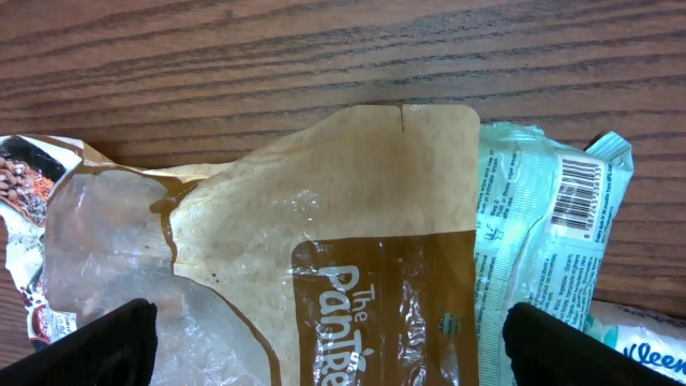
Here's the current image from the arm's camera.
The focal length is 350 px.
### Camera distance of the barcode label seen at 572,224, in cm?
around 12.1 cm

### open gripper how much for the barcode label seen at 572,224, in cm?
around 1.5 cm

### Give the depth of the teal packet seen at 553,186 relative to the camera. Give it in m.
around 0.121 m

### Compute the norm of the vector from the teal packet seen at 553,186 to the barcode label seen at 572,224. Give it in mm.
around 15 mm

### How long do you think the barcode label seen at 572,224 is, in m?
around 0.029 m

